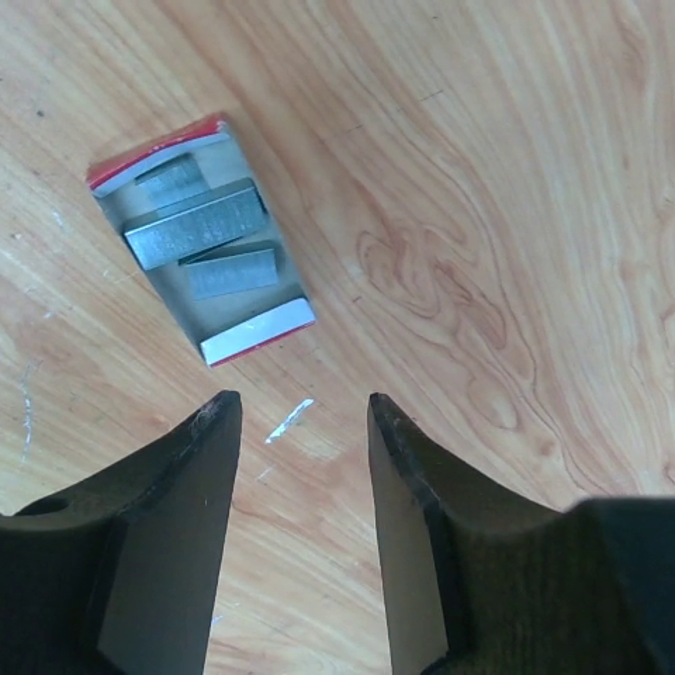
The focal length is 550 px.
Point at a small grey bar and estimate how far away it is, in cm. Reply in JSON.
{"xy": [176, 232], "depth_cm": 14.7}
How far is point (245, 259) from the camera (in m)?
0.160
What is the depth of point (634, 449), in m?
0.288
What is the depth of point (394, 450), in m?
0.100
